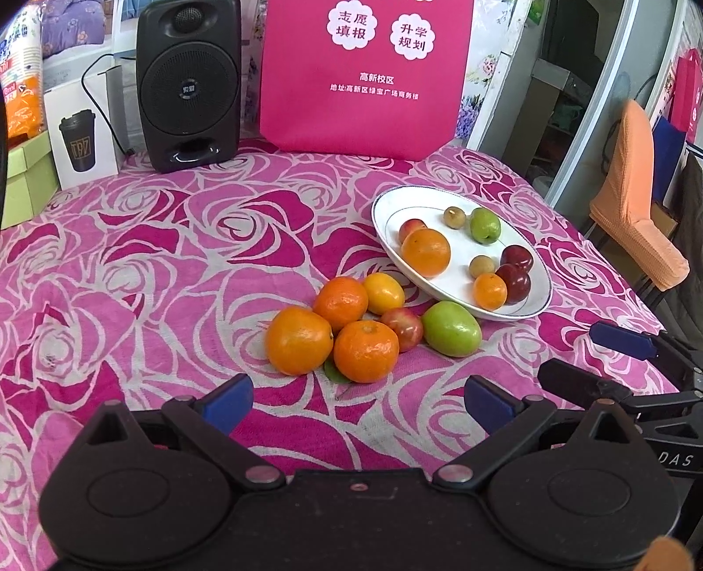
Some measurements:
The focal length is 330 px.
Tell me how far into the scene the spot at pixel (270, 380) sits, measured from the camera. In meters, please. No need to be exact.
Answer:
0.19 meters.
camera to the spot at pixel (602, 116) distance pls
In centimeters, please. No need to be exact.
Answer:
Depth: 71 centimeters.
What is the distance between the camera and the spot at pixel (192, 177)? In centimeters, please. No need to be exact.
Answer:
It's 33 centimeters away.
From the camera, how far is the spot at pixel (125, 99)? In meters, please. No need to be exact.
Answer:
It's roughly 0.31 meters from the lens.
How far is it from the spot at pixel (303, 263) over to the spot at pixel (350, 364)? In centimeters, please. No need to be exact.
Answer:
~12 centimeters
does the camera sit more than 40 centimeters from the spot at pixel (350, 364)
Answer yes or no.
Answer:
No.
